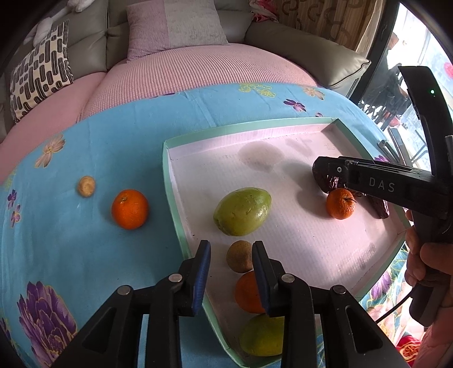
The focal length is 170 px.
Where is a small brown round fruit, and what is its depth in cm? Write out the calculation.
Pixel: (240, 256)
Edges: (238, 240), (239, 273)
Span in pixels = sqrt((239 - 238)^2 + (273 - 240)^2) = 33 px
True span ≈ 2.7 cm
Distance from the camera = focal length * true span / span in pixels = 170 * 2.7 / 33 = 13.9 cm
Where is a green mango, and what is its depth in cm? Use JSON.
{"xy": [242, 211], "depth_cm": 13.2}
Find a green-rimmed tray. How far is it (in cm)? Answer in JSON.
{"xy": [167, 181], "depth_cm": 14.8}
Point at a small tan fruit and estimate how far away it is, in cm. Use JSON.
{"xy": [86, 186], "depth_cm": 15.2}
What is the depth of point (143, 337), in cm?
10.4
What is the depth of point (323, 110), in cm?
30.8
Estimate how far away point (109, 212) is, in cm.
15.7
